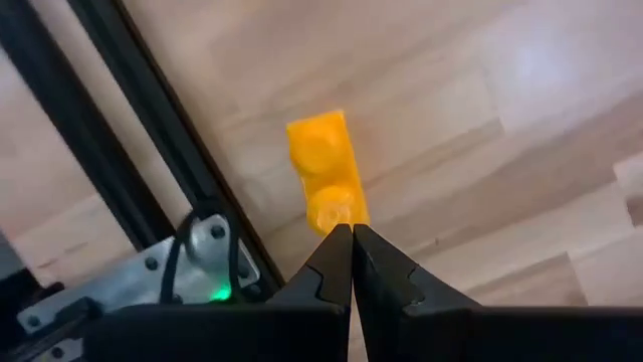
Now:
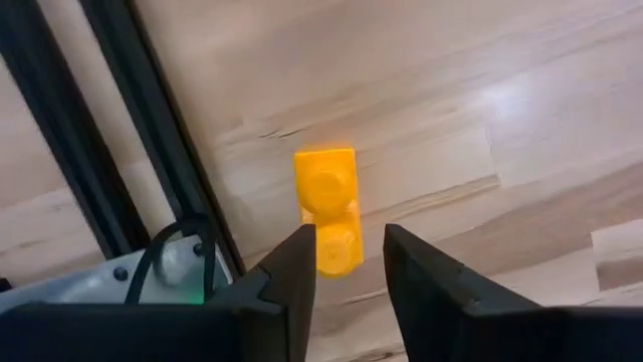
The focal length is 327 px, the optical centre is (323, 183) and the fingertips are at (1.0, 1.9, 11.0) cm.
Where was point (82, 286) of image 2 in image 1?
[122, 279]
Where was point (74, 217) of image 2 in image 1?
[107, 218]
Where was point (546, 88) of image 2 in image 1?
[535, 22]
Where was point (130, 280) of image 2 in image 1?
[162, 268]
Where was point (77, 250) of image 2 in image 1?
[113, 248]
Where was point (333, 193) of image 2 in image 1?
[324, 155]
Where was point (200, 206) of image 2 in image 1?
[211, 191]
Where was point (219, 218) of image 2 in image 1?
[232, 201]
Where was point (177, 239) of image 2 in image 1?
[196, 224]
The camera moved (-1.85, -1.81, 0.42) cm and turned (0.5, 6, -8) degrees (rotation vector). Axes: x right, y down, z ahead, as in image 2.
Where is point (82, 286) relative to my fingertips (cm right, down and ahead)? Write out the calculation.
Match in image 1: (122, 279)
Lens distortion: small
Without the rotation = (122, 279) rotated by (-0.5, -6, 8) degrees = (58, 256)
Shift in y = 256 - 286 = -30 px
Pixels from centre = 256 - 183 = 73 px
Depth = (focal length · move down - pixels from centre · move ahead) / shift = (327 · (-1.81) - 73 · 0.42) / (-30) = (-591.87 - 30.66) / (-30) = -622.53 / (-30) = 20.8 cm
Right of the camera ≈ -15.6 cm
Down from the camera ≈ 6.6 cm
From the fingertips = (right, down, depth) - fingertips = (-15.6, 6.6, 20.8) - (1.0, 1.9, 11.0) = (-16.6, 4.7, 9.8) cm
Would the fingertips close on that exact spot? no
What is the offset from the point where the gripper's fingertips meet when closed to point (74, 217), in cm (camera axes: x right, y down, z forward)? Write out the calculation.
Match in image 1: (107, 218)
Lens distortion: small
Without the rotation = (107, 218) rotated by (-0.5, -6, 8) degrees = (51, 188)
Shift in y = 188 - 217 = -29 px
Pixels from centre = 188 - 183 = 5 px
Depth = (focal length · move down - pixels from centre · move ahead) / shift = (327 · (-1.81) - 5 · 0.42) / (-29) = (-591.87 - 2.1) / (-29) = -593.97 / (-29) = 20.5 cm
Right of the camera ≈ -15.8 cm
Down from the camera ≈ 2.2 cm
From the fingertips = (right, down, depth) - fingertips = (-15.8, 2.2, 20.5) - (1.0, 1.9, 11.0) = (-16.8, 0.3, 9.5) cm
Would the fingertips close on that exact spot? no
